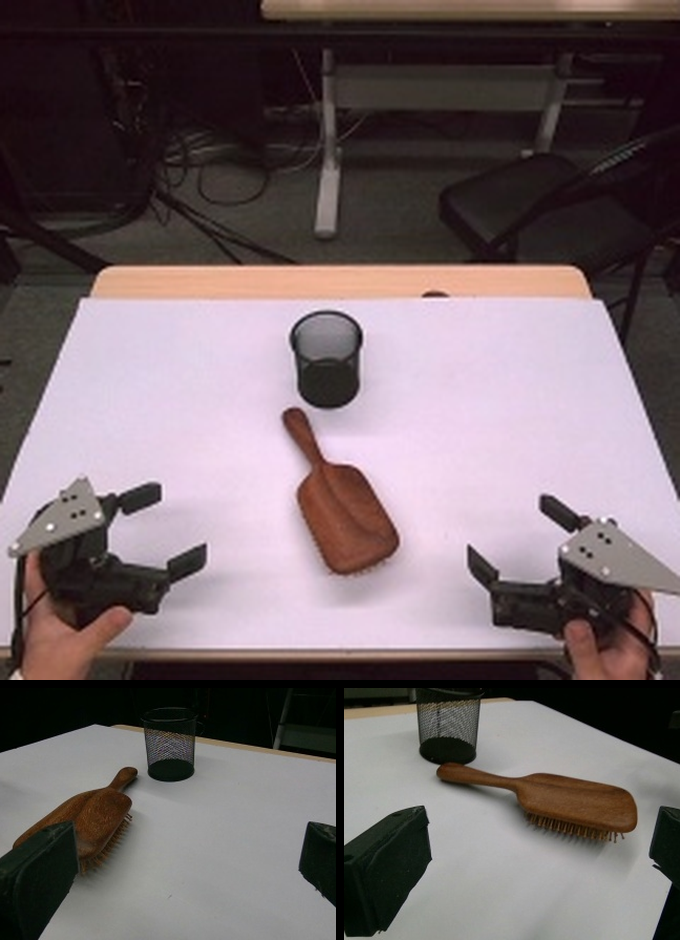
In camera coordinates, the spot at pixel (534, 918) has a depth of 0.182 metres.
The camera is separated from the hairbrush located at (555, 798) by 0.245 metres.
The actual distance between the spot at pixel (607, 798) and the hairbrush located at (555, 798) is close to 0.056 metres.
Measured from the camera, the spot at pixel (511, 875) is 0.209 metres away.
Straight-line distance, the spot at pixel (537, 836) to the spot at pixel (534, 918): 0.092 metres.
